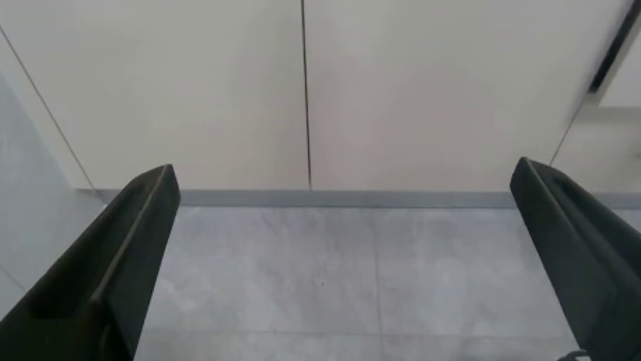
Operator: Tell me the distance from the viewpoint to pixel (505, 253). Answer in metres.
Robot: about 0.949 m
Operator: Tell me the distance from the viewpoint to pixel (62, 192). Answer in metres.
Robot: about 0.890 m
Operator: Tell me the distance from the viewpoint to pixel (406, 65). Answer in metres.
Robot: about 0.693 m
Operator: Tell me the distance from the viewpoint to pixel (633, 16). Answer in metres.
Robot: about 0.636 m
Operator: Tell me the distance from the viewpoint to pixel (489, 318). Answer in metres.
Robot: about 0.854 m
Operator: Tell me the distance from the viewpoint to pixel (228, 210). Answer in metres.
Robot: about 1.059 m
